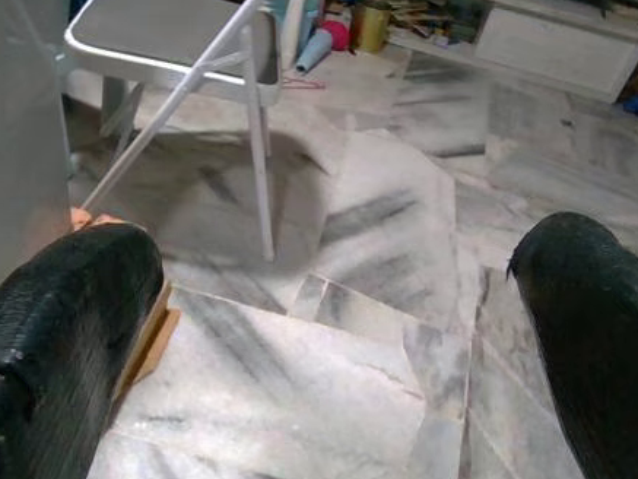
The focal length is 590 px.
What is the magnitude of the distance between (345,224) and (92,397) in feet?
4.215

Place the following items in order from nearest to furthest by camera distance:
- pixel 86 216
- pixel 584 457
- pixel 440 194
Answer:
pixel 584 457
pixel 86 216
pixel 440 194

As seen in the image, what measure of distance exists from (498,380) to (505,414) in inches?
2.73

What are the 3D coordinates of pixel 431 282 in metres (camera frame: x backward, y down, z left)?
(-1.269, 0.091, -0.236)

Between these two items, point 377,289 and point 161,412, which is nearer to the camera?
point 161,412

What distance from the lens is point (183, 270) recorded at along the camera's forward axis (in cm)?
114.1

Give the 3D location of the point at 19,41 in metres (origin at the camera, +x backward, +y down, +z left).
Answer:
(-0.595, -0.208, 0.314)

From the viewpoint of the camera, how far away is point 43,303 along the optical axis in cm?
6.7

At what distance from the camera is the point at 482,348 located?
1159 mm

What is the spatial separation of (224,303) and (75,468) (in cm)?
104.5

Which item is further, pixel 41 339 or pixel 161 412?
pixel 161 412

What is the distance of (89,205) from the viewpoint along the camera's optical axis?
1.055 m

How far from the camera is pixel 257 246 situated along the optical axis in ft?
4.067

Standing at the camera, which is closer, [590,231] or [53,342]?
[53,342]

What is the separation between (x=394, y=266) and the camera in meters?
1.281

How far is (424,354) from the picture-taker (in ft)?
3.655

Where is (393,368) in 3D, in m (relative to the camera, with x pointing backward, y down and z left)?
(-1.072, 0.230, -0.131)

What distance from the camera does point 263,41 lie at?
109.3 centimetres

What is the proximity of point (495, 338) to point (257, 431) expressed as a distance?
1.715ft

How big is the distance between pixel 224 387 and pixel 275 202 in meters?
0.515

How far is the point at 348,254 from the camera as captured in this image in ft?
4.189

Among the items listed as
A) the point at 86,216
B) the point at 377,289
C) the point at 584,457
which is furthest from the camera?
the point at 377,289

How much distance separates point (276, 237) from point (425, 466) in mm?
548
